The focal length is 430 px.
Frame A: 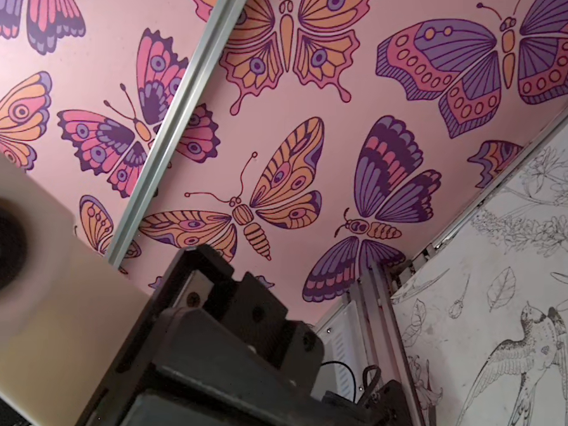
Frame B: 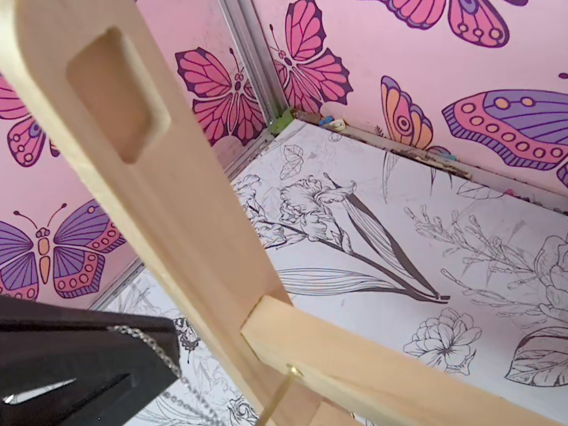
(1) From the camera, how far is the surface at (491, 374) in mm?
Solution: around 355 mm
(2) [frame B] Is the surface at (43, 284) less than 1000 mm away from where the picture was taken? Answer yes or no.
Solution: yes
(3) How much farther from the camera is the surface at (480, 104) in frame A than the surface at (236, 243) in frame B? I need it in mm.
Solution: 478 mm
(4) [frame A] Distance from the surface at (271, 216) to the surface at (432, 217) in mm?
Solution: around 247 mm
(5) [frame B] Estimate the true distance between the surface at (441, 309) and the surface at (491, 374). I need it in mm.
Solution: around 68 mm
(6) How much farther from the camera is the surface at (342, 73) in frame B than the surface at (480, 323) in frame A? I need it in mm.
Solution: 104 mm
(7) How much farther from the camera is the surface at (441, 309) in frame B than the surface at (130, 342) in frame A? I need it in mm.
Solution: 283 mm
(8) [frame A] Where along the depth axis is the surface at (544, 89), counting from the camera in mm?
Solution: around 592 mm
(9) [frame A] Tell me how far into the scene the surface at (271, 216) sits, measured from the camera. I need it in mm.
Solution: around 682 mm
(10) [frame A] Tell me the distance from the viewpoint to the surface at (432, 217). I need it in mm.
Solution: around 684 mm
